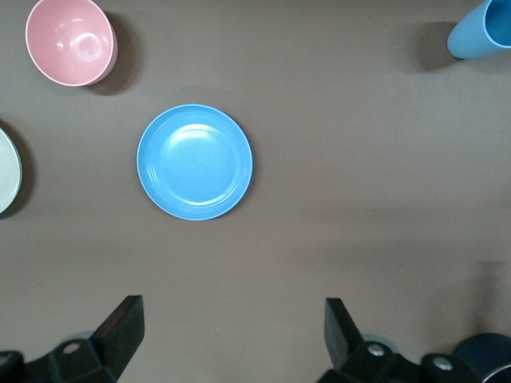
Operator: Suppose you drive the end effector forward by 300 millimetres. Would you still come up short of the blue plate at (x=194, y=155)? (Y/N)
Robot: Y
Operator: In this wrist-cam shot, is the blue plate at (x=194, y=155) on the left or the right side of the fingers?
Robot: left
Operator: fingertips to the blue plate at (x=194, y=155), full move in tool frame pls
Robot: left 97 millimetres, up 81 millimetres and forward 394 millimetres
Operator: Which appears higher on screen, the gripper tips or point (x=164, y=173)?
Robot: point (x=164, y=173)
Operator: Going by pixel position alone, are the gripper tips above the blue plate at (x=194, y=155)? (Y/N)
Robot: N
